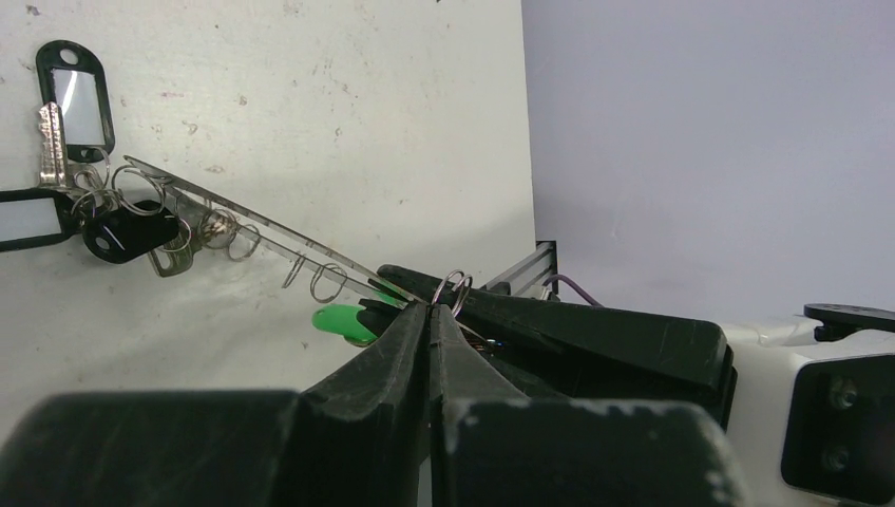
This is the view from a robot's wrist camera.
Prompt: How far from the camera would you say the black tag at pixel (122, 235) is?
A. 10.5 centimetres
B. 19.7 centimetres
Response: B

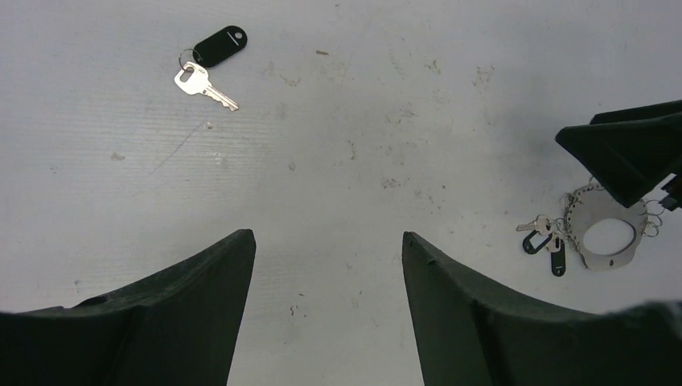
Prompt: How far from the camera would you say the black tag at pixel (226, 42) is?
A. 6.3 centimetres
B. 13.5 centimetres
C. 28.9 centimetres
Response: C

